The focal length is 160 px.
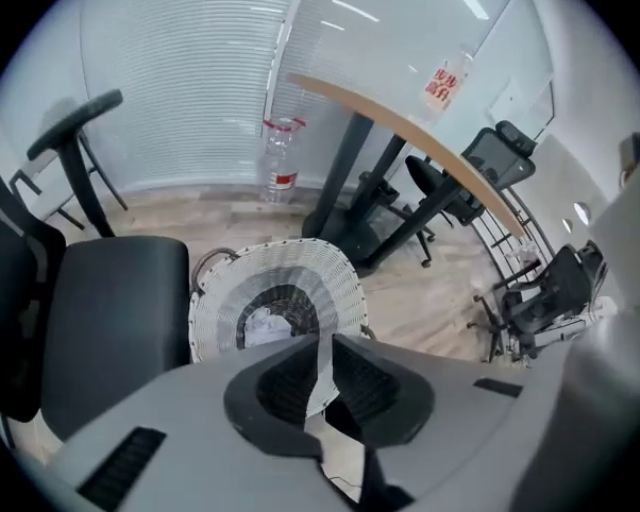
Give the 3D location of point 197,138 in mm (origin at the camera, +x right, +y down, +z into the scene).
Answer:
(-727, -691, 691)

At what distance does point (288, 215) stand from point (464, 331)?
1.657 metres

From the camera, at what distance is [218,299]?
0.365 metres

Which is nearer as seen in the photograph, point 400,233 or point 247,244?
point 400,233

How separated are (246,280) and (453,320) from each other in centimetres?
146.9

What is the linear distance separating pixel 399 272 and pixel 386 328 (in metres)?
0.418

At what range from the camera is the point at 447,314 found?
101.8cm

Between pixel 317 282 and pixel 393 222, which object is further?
pixel 393 222

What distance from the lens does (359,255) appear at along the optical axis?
1007mm

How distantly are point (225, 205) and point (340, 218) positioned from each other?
765 millimetres

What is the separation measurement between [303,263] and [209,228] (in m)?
0.649

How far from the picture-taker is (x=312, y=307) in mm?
636

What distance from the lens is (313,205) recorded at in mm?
1128

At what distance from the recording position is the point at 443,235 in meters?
1.559

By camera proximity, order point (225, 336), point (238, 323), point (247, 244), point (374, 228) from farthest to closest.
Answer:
point (374, 228)
point (247, 244)
point (238, 323)
point (225, 336)

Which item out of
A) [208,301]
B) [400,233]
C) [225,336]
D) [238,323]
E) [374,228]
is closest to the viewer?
[208,301]

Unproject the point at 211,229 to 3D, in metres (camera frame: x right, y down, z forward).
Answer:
(-0.607, -0.145, 0.798)

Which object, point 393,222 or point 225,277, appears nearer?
point 225,277

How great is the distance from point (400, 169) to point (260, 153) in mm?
1082

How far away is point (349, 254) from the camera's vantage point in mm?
982

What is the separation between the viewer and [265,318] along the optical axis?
61.0 cm

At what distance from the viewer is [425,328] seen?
0.911 m

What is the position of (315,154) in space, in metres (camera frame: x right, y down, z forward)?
(-0.035, -0.695, 0.995)
